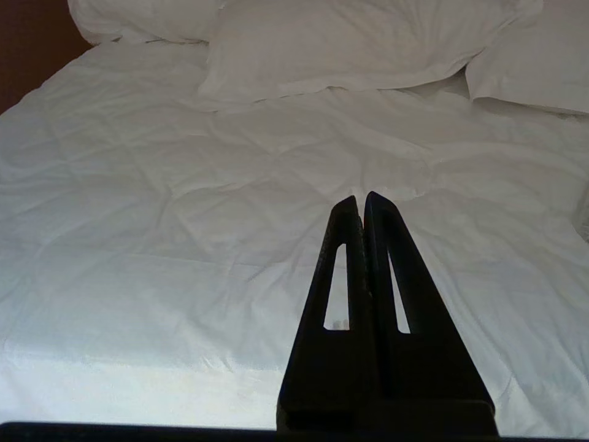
Query: Which is farther from the spot the photo was taken from, the duvet @ column 148, row 233 or the spot at pixel column 81, row 113?
[A] the duvet @ column 148, row 233
[B] the spot at pixel column 81, row 113
Result: B
Query: Which is farther from the spot the photo was taken from, the spot at pixel column 356, row 62 or the spot at pixel column 162, row 181?
[A] the spot at pixel column 162, row 181
[B] the spot at pixel column 356, row 62
Result: B
Query: Which is farther from the spot the photo was taken from, the spot at pixel column 325, row 169 or the spot at pixel column 95, row 382?
[A] the spot at pixel column 95, row 382
[B] the spot at pixel column 325, row 169
Result: B
Query: I want to know how far the spot at pixel column 2, row 388 is from the camera.
[A] 0.555 m
[B] 0.292 m
[C] 0.154 m
[D] 0.081 m
Result: A
